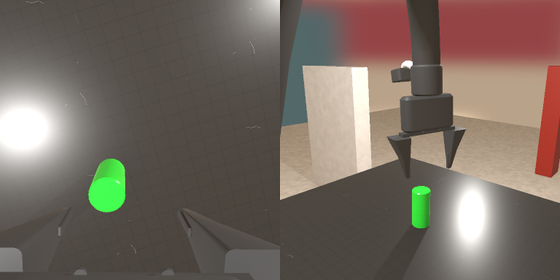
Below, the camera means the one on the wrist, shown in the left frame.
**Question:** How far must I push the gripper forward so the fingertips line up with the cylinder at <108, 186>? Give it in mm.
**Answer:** 29 mm

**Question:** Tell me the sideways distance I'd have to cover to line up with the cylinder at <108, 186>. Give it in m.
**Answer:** left: 0.015 m

